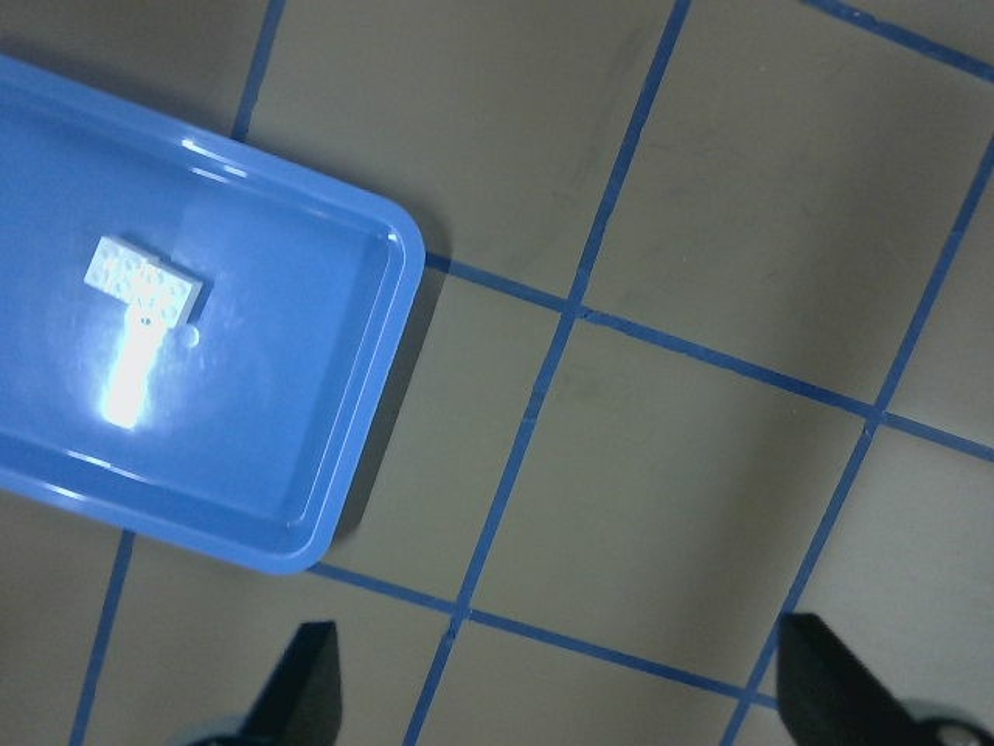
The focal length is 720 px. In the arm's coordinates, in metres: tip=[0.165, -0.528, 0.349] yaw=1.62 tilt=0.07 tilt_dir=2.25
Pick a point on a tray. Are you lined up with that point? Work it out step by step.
Tray: at (208, 434)
Where the gripper would land: (492, 419)
Offset right in the image ≈ -0.197 m
Offset up in the image ≈ -0.004 m
Image right, in the arm's axes = (cos(yaw), sin(yaw)) = (cos(1.62), sin(1.62)) = (-0.049, 0.999)
Image up, in the arm's axes = (-sin(yaw), cos(yaw)) = (-0.999, -0.049)
Move = offset right · image right + offset up · image up = -0.197 · (-0.049, 0.999) + (-0.004) · (-0.999, -0.049) = (0.014, -0.197) m
Target = tip + move = (0.165, -0.528) + (0.014, -0.197) = (0.179, -0.725) m
Length of the move = √(0.014² + (-0.197)²) = 0.197 m
Lined up (within 0.02 m)? 0.197 ≥ 0.02, so no
